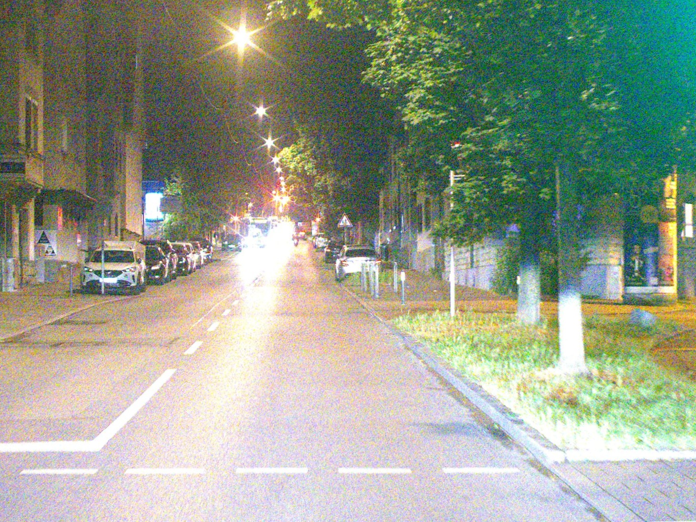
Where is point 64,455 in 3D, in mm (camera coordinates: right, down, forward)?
(-2031, 1385, 11779)

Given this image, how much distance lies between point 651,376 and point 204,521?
8.90 m

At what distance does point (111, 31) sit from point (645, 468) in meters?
68.1

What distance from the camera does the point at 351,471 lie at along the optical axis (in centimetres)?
1102

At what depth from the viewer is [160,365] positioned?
20633mm

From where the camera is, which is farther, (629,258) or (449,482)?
(629,258)

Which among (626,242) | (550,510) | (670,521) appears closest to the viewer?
(670,521)

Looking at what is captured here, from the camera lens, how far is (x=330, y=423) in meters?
14.1

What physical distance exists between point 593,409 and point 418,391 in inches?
121

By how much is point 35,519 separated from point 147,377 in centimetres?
988

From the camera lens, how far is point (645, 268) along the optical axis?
4427cm

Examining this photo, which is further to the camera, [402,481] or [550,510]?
[402,481]

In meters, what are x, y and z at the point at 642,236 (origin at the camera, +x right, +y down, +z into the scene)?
(7.91, -0.66, 44.38)

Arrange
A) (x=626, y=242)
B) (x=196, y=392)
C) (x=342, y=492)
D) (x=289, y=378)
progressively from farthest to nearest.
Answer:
(x=626, y=242)
(x=289, y=378)
(x=196, y=392)
(x=342, y=492)

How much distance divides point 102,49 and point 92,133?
4.17 meters

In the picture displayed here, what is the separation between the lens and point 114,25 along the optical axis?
76.8 meters

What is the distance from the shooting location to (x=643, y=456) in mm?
10850

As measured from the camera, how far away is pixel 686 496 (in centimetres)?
962

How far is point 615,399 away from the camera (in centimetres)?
1442

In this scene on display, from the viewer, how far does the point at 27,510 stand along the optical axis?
30.8 ft

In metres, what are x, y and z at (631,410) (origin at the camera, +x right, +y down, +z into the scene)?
(2.28, 1.19, 13.28)

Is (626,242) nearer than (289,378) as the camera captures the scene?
No

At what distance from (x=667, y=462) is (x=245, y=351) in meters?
13.2
